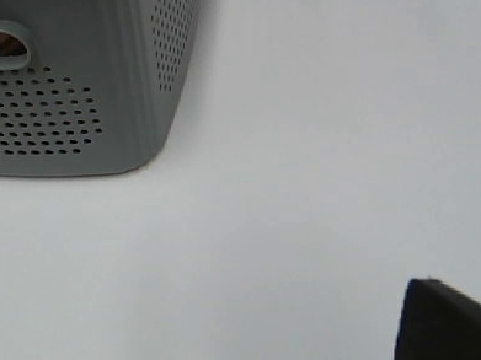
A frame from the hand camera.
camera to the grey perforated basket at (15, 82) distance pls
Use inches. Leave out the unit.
15.3
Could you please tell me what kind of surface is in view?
A plain, smooth white surface
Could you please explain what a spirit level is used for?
A spirit level is used to check whether a surface is perfectly horizontal or vertical.
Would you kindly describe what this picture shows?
Part of a grey plastic basket with small round holes sits at the upper left of a mostly empty white surface, with a dark shape at the lower right edge.
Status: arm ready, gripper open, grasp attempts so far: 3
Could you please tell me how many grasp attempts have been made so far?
3 attempts
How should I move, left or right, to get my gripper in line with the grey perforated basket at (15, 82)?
left
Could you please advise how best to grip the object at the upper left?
By its rim or handle opening
